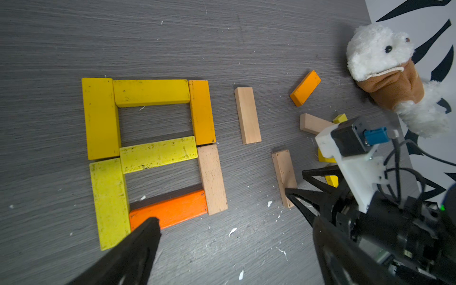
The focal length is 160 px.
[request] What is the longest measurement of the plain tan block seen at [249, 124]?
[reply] 8.9 cm or so.
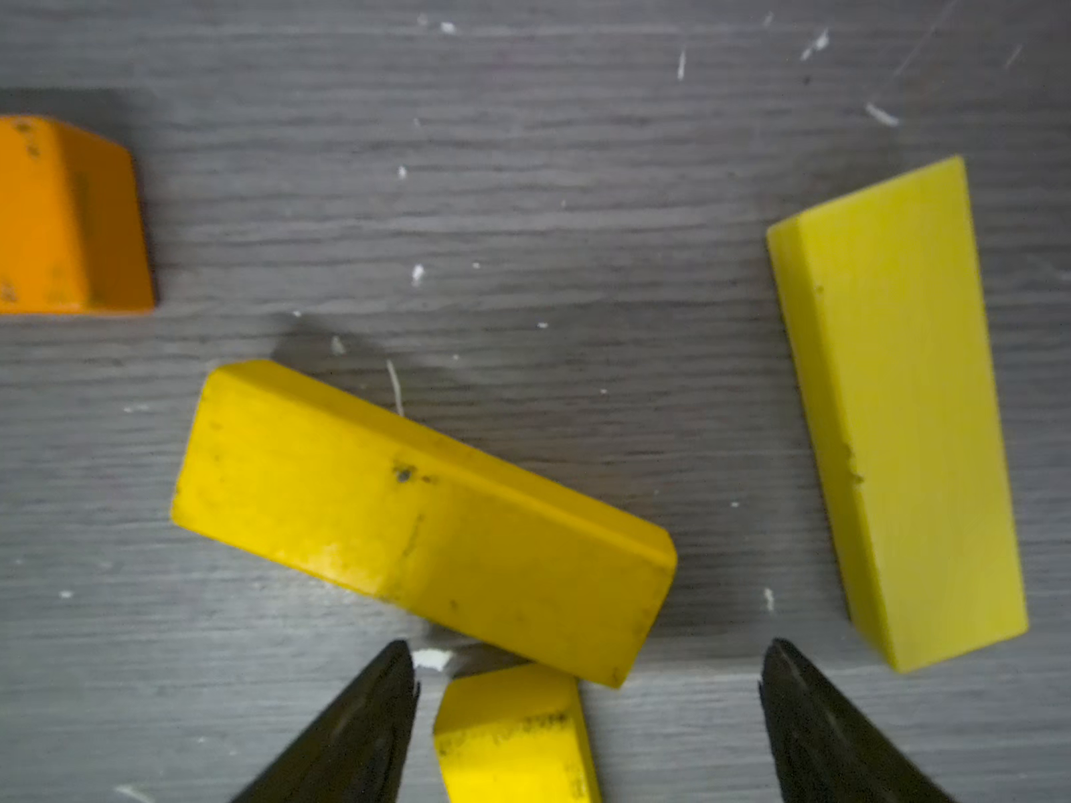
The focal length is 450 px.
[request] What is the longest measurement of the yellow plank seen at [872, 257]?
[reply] 8.7 cm or so.
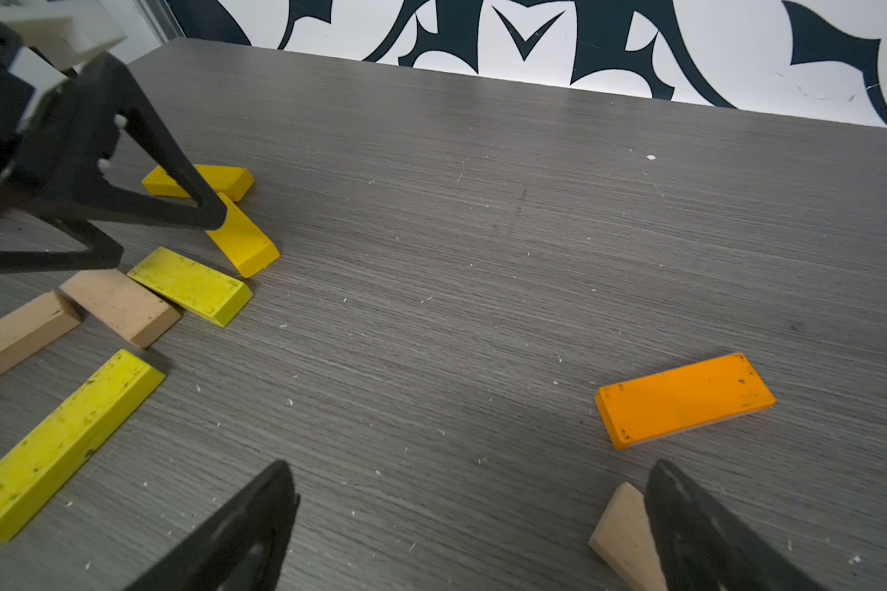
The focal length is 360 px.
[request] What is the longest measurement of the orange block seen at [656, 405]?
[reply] 9.0 cm or so.
